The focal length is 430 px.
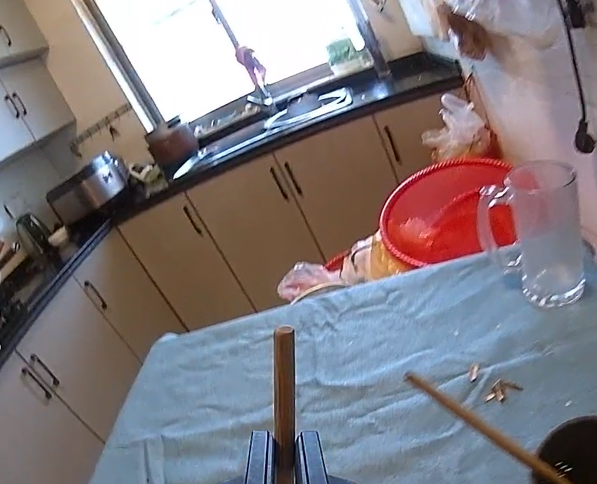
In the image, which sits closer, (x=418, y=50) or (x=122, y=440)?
(x=122, y=440)

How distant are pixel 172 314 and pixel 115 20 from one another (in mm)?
1547

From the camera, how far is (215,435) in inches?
18.47

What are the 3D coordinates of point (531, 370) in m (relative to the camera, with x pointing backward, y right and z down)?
(-0.375, 0.237, 0.117)

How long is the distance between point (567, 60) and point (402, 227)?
0.51 meters

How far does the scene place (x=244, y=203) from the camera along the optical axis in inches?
62.64

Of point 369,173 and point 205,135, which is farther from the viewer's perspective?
point 205,135

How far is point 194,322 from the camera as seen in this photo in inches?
74.74

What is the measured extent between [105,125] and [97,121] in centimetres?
5.5

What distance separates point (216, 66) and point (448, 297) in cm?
182.8

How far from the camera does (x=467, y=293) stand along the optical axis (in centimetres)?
51.5

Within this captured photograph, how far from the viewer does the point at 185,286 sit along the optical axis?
1.79m

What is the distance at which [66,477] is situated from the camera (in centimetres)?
99.1

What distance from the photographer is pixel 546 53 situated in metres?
0.61

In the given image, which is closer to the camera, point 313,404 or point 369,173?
point 313,404

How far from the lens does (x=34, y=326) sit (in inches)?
43.93

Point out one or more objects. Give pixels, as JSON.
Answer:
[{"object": "slim round wooden chopstick", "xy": [283, 408]}]

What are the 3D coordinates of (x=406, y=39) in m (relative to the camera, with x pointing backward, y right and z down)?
(-1.702, 0.468, -0.902)
